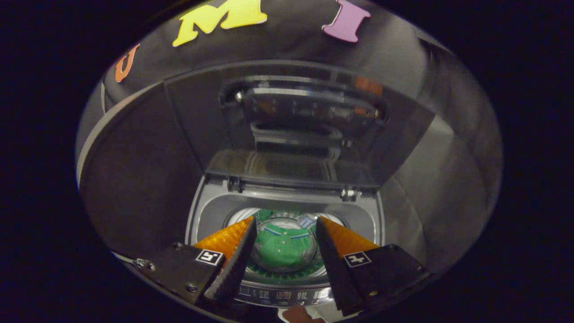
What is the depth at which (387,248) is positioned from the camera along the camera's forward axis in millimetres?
66

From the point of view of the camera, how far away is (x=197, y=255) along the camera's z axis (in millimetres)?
58

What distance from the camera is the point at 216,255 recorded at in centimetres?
6.4

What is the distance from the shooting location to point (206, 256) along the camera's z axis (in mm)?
60

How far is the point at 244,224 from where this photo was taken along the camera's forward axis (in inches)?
5.18

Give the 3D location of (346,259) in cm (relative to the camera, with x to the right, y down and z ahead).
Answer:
(3.4, 6.8, 6.4)

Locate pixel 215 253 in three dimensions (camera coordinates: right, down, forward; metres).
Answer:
(-0.050, 0.068, 0.067)

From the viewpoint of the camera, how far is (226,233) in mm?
106

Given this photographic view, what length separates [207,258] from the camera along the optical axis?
5.8cm

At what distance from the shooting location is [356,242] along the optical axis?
0.092 metres

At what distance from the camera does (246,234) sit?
4.52 inches
